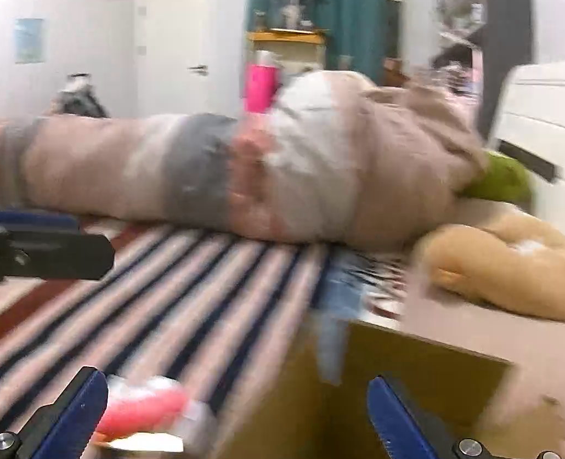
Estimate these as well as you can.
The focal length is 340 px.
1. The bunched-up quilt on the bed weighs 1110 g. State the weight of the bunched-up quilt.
1110 g
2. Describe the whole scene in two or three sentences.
A bed with a striped cover fills much of the view, with a bunched-up quilt in pink, white and grey lying across it. An open cardboard box sits in the foreground between parts of a gripper, and a soft tan item rests to the right near a white headboard. A white door and a curtain are visible in the background.
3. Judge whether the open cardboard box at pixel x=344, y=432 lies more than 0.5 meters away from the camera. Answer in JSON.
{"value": false}
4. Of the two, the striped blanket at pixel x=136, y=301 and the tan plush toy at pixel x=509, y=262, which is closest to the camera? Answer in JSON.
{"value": "tan plush toy"}
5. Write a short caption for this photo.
Gripper's view of a bed and cardboard box
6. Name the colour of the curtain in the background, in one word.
Teal
